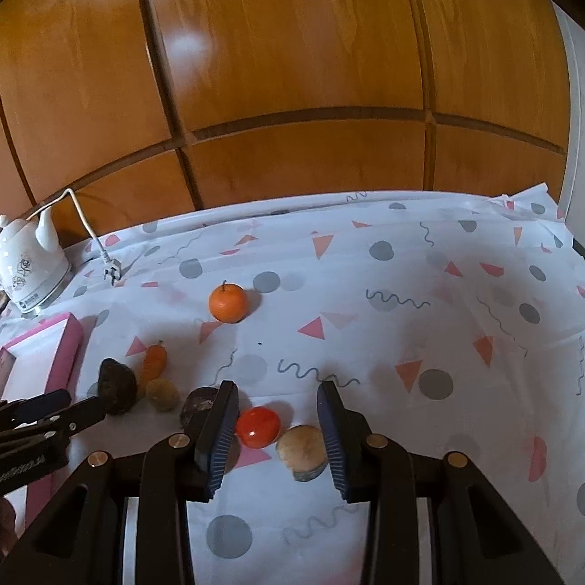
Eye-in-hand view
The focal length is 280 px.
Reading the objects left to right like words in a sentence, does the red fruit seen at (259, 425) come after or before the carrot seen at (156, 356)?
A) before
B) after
B
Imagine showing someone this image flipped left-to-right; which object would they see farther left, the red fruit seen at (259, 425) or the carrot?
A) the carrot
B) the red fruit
B
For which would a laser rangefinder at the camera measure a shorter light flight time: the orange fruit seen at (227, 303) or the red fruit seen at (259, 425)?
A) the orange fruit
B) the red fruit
B
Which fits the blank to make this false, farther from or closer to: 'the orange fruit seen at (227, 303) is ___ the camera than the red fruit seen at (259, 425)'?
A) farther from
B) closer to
B
